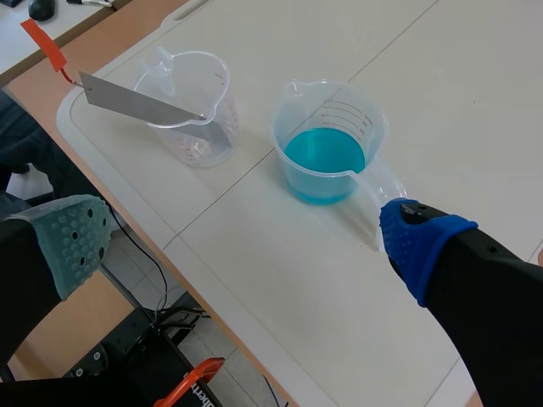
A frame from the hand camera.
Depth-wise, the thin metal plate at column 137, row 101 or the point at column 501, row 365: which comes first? the point at column 501, row 365
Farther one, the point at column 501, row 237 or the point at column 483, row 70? the point at column 483, row 70
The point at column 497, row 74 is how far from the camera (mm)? 378 millimetres
